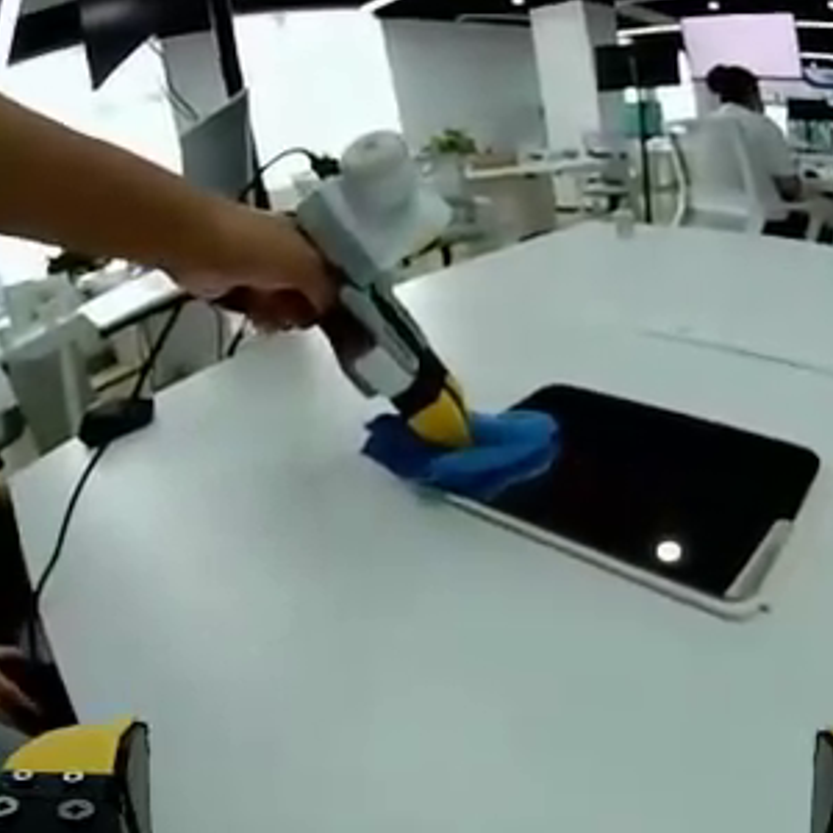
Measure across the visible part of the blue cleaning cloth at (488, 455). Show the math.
Actual size ~ 12.0 cm
Edges: (373, 458), (556, 454)
Size in the image = sqrt((556 - 373)**2 + (458 - 454)**2) = 183 px
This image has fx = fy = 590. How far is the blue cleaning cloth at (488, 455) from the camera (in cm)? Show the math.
Depth = focal length * actual size / size in the image = 590 * 12.0 / 183 = 38.7 cm
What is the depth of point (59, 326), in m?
1.644
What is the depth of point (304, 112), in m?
3.981
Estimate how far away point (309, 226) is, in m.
0.299
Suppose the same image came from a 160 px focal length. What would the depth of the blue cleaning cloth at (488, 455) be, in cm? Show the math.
Depth = focal length * actual size / size in the image = 160 * 12.0 / 183 = 10.5 cm
